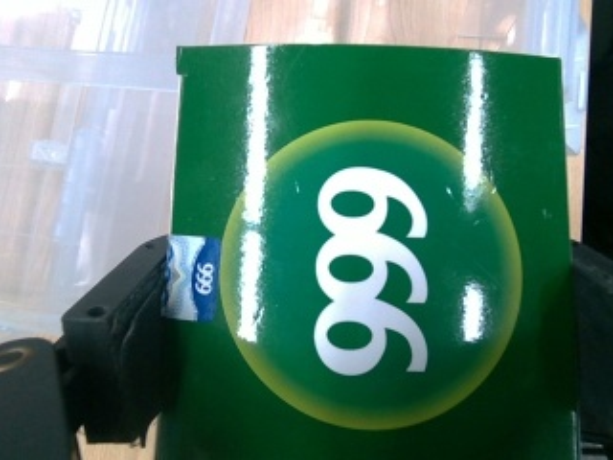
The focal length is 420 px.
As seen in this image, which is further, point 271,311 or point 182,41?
point 182,41

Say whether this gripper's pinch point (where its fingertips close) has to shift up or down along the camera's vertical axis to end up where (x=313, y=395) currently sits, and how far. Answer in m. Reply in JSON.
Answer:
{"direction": "down", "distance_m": 0.022}

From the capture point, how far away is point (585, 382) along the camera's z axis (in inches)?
2.85

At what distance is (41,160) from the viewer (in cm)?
29.8

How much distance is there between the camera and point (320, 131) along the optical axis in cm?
7.6

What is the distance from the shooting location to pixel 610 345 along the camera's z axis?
0.067 m

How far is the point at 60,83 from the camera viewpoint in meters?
0.306

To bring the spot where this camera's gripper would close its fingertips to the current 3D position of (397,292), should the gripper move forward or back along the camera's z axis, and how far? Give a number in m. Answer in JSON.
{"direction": "back", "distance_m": 0.040}

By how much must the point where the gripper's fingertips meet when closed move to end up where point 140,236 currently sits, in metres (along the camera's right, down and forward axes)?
(-0.124, -0.003, 0.170)

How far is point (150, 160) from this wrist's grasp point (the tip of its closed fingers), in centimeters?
22.2

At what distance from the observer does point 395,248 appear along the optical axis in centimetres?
7.4

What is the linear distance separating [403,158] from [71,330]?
0.202 ft

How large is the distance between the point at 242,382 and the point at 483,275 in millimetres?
47

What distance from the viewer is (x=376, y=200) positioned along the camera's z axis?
0.246ft

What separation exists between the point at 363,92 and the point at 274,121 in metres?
0.017

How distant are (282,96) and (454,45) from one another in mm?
242

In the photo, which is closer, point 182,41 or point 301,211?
point 301,211

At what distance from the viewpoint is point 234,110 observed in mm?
78

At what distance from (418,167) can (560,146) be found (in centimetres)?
2.7

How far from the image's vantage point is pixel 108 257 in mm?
283

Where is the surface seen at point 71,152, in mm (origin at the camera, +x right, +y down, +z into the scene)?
(-167, -55, 297)

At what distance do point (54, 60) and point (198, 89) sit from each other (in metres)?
0.301

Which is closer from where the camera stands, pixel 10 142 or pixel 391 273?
pixel 391 273

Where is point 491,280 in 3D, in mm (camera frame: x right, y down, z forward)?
(33, 9, 73)

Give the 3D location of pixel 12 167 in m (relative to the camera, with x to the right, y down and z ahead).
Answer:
(-0.211, -0.045, 0.300)
